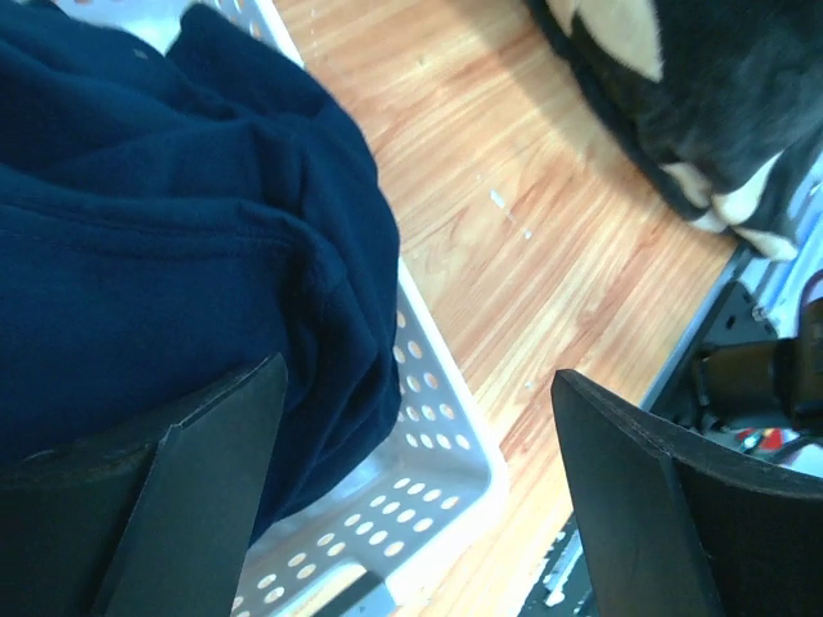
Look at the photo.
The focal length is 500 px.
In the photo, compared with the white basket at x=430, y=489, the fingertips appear higher.
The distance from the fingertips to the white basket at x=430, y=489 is 3.8 in.
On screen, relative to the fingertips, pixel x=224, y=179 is higher.
